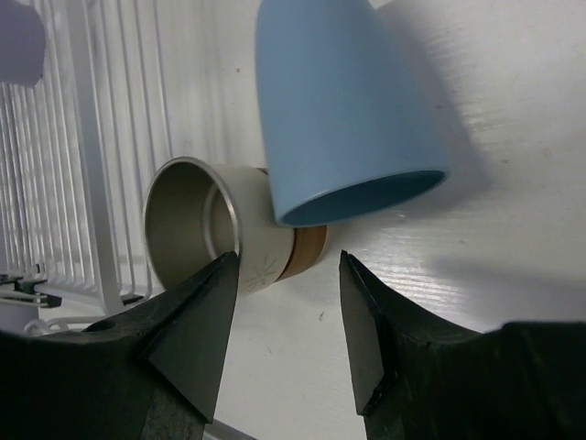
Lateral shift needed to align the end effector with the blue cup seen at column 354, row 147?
Right by 2.5 centimetres
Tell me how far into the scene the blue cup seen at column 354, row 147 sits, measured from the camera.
13.2 centimetres
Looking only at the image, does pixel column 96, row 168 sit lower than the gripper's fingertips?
No
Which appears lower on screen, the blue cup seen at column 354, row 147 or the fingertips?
The fingertips
